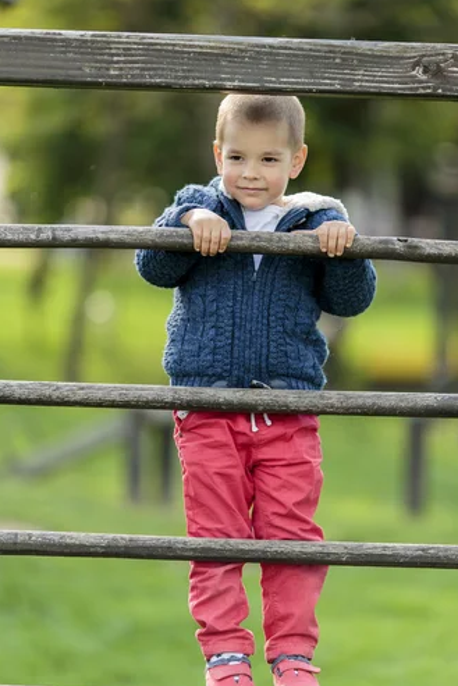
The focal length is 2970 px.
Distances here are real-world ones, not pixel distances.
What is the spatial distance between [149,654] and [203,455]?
886 centimetres

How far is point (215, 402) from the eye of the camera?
6.10m

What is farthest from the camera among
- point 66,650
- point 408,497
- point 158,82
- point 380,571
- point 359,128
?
point 359,128

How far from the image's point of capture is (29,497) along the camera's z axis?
83.0 ft

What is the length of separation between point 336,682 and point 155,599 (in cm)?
408

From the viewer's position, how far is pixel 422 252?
20.1ft

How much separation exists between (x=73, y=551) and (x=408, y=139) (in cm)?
3985

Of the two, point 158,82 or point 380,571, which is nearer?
point 158,82

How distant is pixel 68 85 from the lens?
6101mm

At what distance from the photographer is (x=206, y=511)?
6.42 meters

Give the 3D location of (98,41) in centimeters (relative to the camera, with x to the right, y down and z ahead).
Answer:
(-27, -61, 603)

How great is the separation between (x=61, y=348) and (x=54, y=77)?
4436 cm

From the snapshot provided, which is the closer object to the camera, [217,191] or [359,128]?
[217,191]

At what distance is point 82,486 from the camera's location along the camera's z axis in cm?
2871

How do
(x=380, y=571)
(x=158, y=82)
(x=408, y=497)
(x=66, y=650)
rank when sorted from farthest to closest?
(x=408, y=497) > (x=380, y=571) > (x=66, y=650) > (x=158, y=82)

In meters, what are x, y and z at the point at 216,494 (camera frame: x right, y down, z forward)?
(-0.03, 0.33, 6.40)

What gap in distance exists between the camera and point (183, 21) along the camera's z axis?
3855cm

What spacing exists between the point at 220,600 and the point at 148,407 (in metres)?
0.49

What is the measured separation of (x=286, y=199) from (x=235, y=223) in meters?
0.16

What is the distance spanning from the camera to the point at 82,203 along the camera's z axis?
45.6 meters

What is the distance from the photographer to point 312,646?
21.3ft

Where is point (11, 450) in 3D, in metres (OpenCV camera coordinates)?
(-2.40, 1.18, 32.73)
